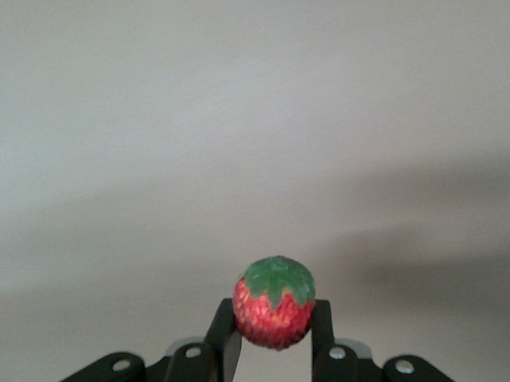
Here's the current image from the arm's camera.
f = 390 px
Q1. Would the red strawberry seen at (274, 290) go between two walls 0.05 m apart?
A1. Yes

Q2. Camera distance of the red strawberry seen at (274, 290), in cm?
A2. 13.8

